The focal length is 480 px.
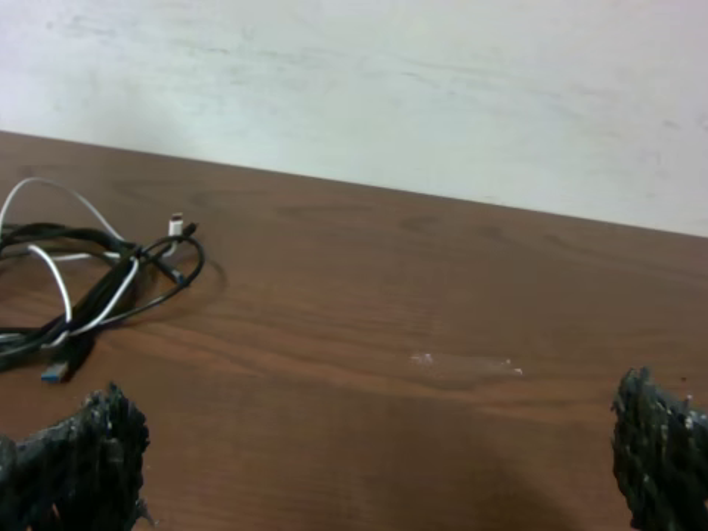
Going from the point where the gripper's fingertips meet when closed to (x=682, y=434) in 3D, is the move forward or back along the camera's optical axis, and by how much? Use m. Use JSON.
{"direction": "back", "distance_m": 0.023}

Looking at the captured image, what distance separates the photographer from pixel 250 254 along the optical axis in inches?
17.88

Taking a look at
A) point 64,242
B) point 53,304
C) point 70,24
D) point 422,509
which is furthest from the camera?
point 70,24

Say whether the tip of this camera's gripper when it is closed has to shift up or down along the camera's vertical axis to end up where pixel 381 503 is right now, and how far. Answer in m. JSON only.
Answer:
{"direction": "down", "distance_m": 0.094}

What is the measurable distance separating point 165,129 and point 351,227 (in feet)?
0.94

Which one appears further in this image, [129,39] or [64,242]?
[129,39]

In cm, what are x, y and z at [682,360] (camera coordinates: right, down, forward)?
(26.4, 7.6, 37.4)

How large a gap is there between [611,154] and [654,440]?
567mm

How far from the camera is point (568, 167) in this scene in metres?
0.57

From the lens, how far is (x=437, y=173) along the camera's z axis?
0.60 metres

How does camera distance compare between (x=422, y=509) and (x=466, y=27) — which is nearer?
(x=422, y=509)

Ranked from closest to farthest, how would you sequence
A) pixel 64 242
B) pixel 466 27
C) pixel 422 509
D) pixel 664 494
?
pixel 664 494
pixel 422 509
pixel 64 242
pixel 466 27

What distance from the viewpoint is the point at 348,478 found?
0.879 feet

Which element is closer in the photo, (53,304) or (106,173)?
(53,304)

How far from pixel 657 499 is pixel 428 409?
9.64 inches

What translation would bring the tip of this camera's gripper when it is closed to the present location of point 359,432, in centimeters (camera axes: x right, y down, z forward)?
(0.1, 6.8, 19.9)

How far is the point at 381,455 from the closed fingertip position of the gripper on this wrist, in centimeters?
20.3

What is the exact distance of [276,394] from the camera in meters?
0.32

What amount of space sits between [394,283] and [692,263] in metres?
0.35

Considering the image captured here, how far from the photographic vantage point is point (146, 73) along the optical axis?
0.58 meters

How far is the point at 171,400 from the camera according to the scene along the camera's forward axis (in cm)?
30.5

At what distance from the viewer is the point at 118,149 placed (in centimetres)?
64.4

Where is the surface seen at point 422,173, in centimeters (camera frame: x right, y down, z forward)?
(8.7, -11.6, 59.8)

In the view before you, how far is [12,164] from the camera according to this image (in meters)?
0.58

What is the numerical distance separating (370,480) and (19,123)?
2.139 ft

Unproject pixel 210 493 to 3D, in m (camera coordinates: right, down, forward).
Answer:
(-0.076, 0.121, 0.255)

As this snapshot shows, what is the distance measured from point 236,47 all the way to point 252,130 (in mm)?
95
